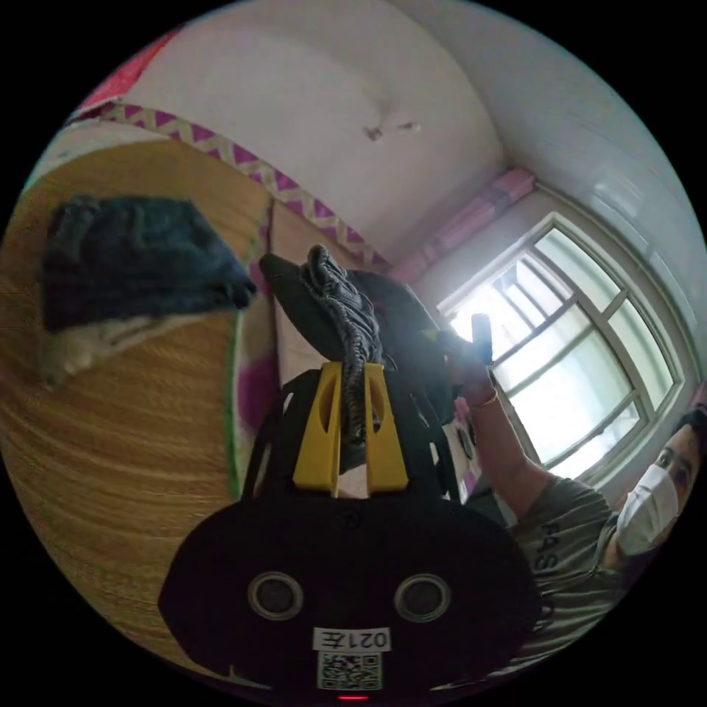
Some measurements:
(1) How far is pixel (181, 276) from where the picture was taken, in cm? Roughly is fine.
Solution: 24 cm
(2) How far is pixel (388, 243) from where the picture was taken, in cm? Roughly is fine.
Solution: 223 cm
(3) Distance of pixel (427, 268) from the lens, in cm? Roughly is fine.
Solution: 223 cm
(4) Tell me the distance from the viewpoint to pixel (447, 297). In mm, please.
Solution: 2069 mm
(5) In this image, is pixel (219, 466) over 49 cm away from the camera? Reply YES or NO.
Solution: NO
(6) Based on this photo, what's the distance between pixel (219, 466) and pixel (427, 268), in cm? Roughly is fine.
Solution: 255 cm
